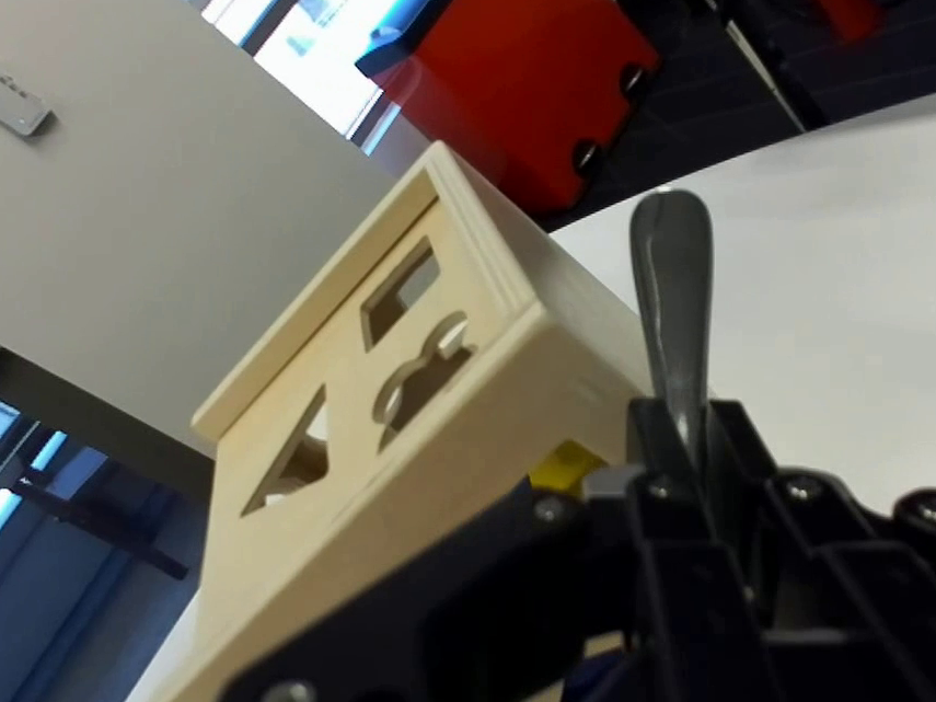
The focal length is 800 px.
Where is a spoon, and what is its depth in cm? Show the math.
Location: (678, 285)
Edges: (643, 328), (709, 328)
Size in the image = 709 - 643 = 66 px
True size ≈ 1.4 cm
Distance from the camera = focal length · true size / size in the image = 800 · 1.4 / 66 = 17.0 cm
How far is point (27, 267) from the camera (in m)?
1.353
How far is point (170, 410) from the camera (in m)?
1.497
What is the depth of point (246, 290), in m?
1.547
